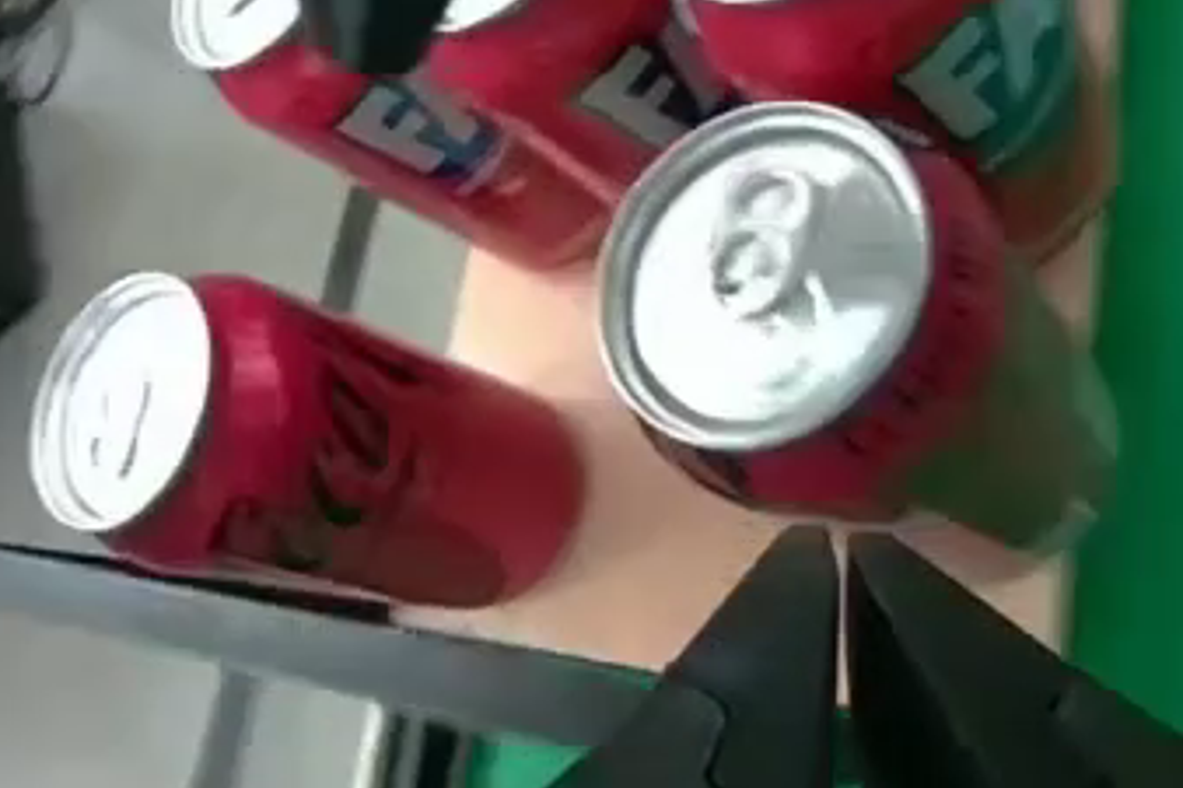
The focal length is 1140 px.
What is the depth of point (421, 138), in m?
0.270
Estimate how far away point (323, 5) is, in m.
0.135
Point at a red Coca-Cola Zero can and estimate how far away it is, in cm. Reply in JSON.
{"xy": [852, 372], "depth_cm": 15.7}
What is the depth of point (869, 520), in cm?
18.5
